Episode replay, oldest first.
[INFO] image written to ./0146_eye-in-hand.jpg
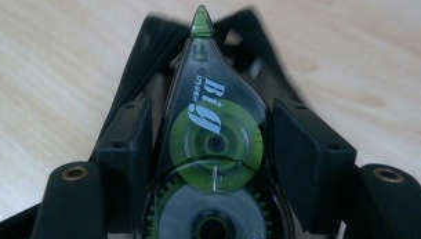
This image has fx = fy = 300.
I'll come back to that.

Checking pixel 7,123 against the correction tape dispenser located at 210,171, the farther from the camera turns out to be pixel 7,123.
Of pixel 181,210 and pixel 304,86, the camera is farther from pixel 304,86.
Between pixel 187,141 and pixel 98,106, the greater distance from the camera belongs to pixel 98,106.
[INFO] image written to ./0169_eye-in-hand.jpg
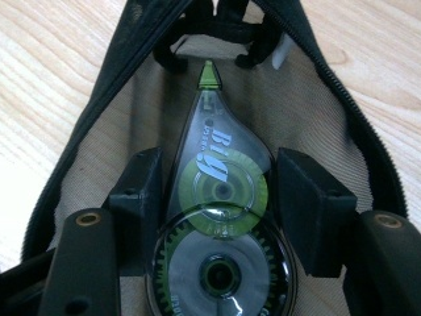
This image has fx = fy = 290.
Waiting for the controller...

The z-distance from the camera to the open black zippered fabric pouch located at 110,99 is 91 mm.
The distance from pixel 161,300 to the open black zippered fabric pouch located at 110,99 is 62 mm.
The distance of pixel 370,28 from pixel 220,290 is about 185 mm.
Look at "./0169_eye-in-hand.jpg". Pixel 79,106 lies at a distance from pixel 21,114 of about 34 mm.
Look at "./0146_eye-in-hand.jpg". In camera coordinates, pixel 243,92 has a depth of 92 mm.
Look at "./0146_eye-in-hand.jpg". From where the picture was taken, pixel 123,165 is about 70 mm away.
